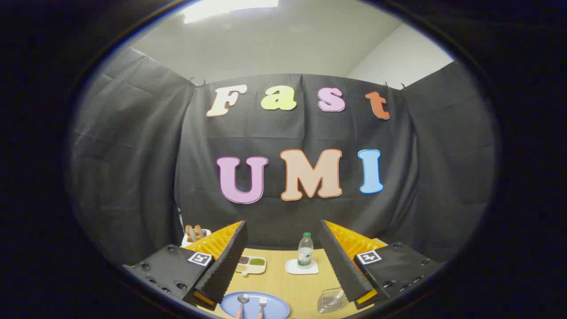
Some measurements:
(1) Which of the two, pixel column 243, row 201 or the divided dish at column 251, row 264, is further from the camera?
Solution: pixel column 243, row 201
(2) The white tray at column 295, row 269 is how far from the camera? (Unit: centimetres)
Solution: roughly 47 centimetres
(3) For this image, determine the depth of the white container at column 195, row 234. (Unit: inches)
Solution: roughly 18 inches
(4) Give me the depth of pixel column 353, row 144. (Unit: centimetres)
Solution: roughly 81 centimetres
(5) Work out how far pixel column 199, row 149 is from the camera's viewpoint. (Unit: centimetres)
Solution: roughly 83 centimetres
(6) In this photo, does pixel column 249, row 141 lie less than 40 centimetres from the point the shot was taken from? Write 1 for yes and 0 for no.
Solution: 0
